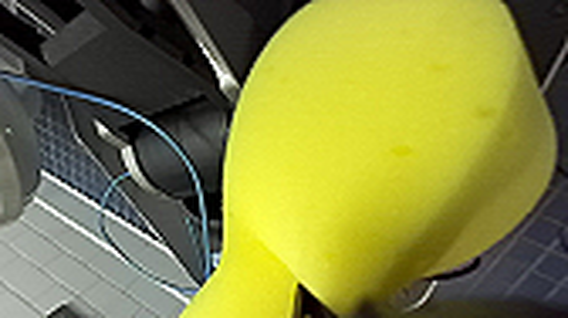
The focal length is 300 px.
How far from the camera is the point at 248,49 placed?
0.756 ft

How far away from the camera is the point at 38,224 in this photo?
0.957 m

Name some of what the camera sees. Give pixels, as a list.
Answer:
- yellow sponge (380, 147)

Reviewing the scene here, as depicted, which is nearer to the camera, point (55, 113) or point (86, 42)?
point (86, 42)

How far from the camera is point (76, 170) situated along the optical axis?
1.055 m

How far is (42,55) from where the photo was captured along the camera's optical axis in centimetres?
21.9

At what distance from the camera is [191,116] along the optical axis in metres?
0.257

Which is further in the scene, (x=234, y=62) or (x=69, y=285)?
(x=69, y=285)

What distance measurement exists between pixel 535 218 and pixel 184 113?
67.4cm

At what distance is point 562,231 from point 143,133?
74.5cm

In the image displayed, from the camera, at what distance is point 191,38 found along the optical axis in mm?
210

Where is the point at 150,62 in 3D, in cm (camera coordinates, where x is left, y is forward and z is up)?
(8.8, 20.7, 7.0)

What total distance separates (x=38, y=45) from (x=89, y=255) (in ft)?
2.895

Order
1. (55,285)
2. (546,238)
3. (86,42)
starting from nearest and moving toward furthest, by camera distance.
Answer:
(86,42)
(546,238)
(55,285)

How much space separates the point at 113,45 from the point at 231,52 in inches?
3.12

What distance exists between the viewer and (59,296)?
2.636 ft

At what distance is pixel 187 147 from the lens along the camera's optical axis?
261mm

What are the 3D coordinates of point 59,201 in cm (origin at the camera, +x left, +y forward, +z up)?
(77.2, 104.5, -14.1)
